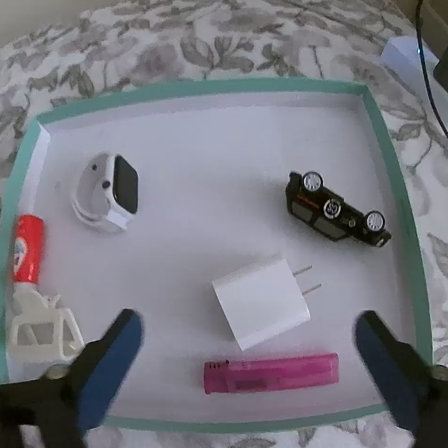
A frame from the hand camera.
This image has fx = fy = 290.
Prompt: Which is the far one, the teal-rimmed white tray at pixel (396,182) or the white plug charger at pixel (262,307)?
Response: teal-rimmed white tray

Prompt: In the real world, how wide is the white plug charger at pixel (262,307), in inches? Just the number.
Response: 1.7

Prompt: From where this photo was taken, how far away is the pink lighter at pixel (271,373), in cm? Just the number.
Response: 15.3

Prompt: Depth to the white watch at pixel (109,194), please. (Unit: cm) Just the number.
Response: 16.3

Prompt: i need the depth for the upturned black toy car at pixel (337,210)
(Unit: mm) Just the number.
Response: 164

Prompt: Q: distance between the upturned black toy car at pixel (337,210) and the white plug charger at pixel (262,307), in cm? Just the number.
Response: 7.0

